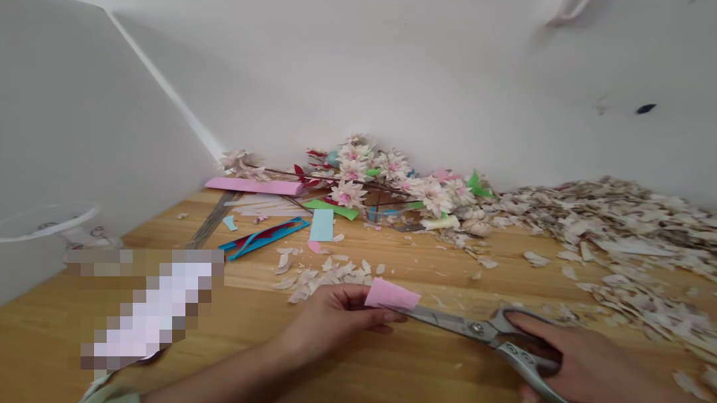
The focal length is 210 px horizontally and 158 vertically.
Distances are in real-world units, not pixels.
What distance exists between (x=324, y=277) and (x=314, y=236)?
0.106m

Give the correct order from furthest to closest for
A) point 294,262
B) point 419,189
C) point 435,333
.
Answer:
point 419,189 → point 294,262 → point 435,333

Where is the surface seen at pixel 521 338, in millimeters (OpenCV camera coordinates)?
(163, 182, 228)

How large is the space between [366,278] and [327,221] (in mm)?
164

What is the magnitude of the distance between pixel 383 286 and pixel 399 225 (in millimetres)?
236

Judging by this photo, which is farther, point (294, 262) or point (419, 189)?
point (419, 189)

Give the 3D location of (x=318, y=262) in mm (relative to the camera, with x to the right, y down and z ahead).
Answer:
(-64, 127, 328)

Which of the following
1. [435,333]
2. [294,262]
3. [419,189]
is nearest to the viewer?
[435,333]

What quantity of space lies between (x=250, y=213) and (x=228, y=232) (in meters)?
0.069

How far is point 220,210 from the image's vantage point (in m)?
0.428

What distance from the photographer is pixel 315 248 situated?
0.354 metres

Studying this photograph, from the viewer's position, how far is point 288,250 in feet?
1.128

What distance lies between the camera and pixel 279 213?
1.406 feet

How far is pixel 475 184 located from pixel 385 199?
0.663 ft

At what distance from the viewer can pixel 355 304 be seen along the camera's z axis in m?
0.224

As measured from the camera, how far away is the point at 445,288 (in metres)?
0.307

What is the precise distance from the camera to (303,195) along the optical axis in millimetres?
499

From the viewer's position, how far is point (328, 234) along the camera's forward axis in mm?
387

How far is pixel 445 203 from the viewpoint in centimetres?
38.3

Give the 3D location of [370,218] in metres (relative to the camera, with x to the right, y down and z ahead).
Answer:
(0.024, 0.044, 0.420)

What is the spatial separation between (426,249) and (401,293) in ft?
0.626
